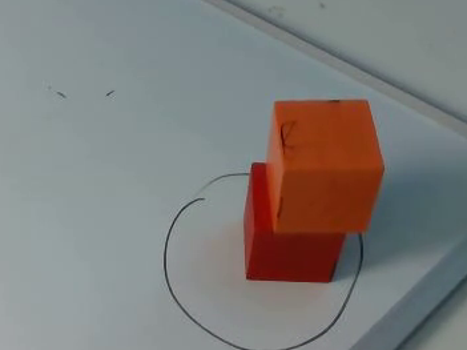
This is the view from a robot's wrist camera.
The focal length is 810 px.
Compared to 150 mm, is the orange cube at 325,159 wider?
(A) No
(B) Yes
A

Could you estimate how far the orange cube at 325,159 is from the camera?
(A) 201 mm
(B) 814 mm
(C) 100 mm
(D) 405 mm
D

